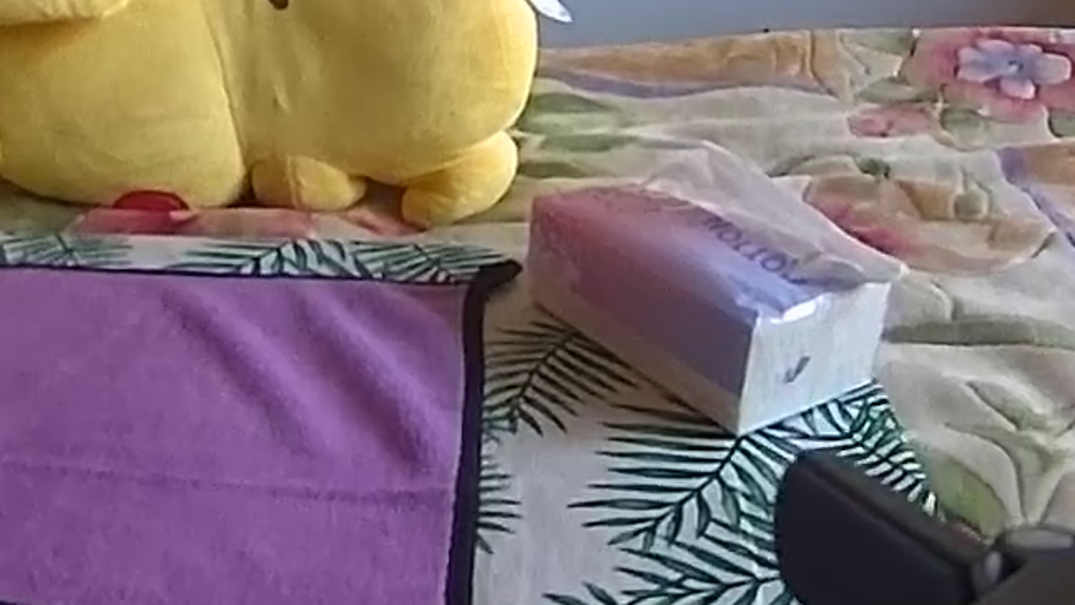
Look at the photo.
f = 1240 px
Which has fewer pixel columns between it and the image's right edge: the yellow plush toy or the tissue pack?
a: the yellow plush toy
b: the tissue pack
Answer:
b: the tissue pack
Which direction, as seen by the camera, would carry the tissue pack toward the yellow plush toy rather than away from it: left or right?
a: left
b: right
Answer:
a: left
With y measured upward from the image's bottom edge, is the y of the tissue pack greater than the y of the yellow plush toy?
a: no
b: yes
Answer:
a: no
